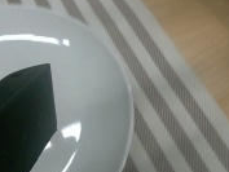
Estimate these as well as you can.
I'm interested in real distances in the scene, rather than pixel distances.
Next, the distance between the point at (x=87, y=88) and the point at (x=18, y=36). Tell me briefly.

About 77 millimetres.

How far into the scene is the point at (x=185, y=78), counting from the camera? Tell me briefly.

Its depth is about 237 millimetres.

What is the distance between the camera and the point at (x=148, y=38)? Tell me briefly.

It's about 258 millimetres away.

